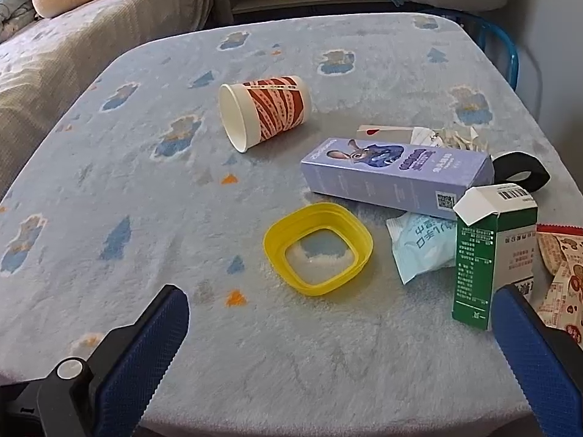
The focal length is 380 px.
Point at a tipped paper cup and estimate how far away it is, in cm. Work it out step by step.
Position in the image: (266, 111)
Edges: (260, 79), (269, 139)
Size in the image = √((269 - 260)² + (139 - 79)²) = 61 px
Real size ≈ 6.1 cm
Distance from the camera = focal length · real size / size in the image = 380 · 6.1 / 61 = 38.0 cm
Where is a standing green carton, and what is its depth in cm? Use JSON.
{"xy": [491, 254], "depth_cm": 20.5}
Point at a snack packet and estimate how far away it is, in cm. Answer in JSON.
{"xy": [567, 279], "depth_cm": 20.7}
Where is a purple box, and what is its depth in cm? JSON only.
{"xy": [396, 176], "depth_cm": 25.7}
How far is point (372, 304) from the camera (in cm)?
24.8
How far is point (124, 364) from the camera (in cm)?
7.1
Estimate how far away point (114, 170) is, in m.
0.376
